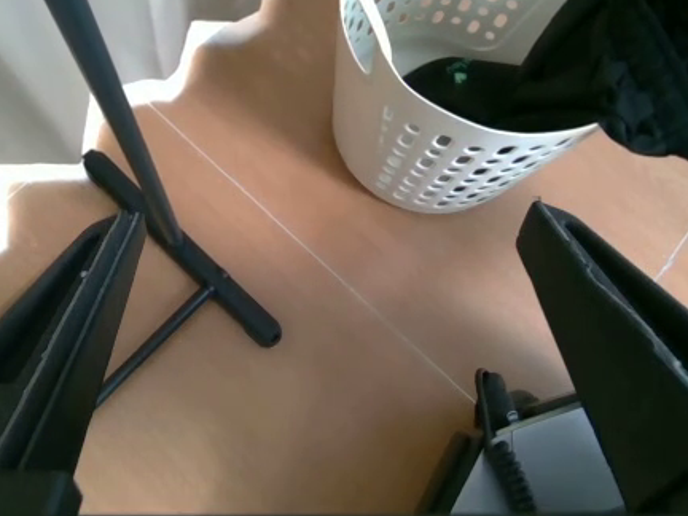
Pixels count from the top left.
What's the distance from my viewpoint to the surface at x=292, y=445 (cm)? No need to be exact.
Around 73 cm
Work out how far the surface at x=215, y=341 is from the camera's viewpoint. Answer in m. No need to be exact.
Around 0.75 m
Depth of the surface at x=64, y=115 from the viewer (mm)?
Around 684 mm
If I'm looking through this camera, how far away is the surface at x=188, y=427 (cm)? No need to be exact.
Around 72 cm
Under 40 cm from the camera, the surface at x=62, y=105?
No
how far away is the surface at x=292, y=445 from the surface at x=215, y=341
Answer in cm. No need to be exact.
Around 18 cm
